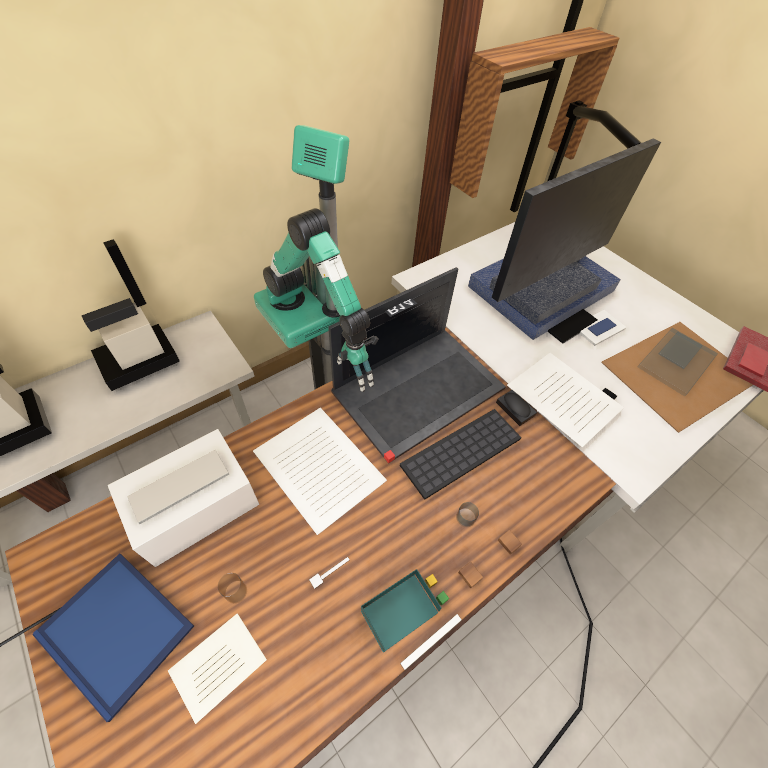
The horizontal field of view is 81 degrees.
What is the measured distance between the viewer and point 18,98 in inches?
52.42

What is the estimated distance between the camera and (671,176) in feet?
8.52

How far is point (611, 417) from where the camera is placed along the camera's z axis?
71.24 inches

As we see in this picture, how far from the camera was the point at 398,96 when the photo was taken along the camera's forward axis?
209.1cm

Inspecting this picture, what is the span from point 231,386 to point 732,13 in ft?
9.49

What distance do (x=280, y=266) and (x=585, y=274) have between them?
58.48 inches

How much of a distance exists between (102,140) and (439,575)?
72.42 inches

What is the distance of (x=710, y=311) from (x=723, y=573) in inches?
59.74

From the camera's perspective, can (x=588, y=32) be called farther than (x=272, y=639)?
Yes

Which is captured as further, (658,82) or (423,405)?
(658,82)

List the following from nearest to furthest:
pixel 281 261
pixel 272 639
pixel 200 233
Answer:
pixel 272 639, pixel 281 261, pixel 200 233

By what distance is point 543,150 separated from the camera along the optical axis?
3.03 meters

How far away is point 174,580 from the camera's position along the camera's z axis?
1.39 metres

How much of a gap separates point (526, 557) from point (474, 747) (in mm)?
934

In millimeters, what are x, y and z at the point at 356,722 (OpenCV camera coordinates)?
(-112, 1376, 1820)

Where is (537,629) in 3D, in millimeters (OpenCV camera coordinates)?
(705, 1128, 2057)

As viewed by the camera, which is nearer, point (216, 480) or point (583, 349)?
point (216, 480)

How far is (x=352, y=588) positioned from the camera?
1404 mm

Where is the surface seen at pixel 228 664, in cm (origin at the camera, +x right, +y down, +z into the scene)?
(-43.9, 79.3, 126.5)

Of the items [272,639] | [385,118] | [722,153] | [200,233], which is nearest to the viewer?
[272,639]

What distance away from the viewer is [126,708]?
1197 millimetres

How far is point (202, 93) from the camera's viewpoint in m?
1.61

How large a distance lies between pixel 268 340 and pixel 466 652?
6.300ft
